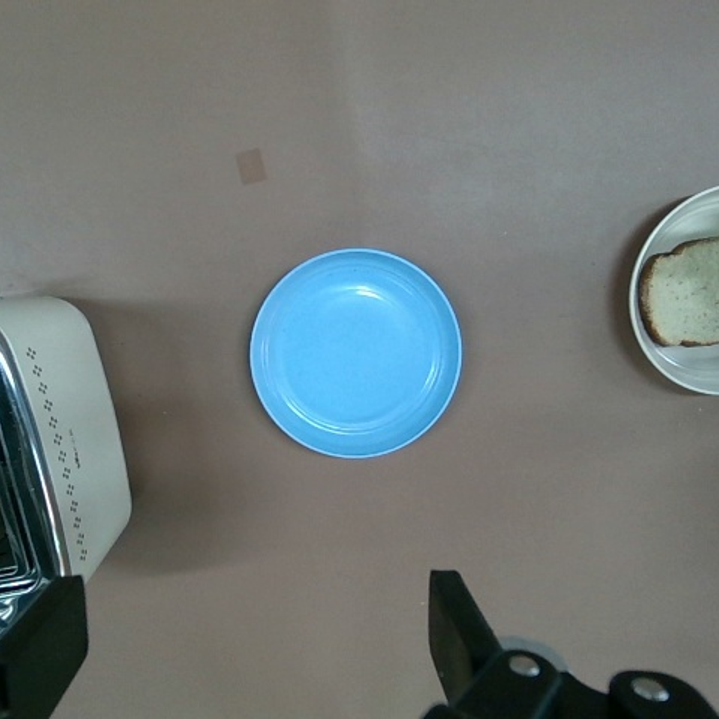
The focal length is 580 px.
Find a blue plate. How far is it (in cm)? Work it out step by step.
Location: (358, 354)
Opposite edges: (249, 353), (462, 353)
Size in the image = 462 - 249 = 213 px
Actual size ≈ 20.0 cm
Depth = focal length * actual size / size in the image = 580 * 20.0 / 213 = 54.5 cm
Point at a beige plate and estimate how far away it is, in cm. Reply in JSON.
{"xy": [718, 376], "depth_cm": 55.7}
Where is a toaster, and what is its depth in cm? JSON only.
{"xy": [71, 424], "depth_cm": 45.4}
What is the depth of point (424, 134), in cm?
53.8
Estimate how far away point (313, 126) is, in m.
0.536
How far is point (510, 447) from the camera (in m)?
0.583
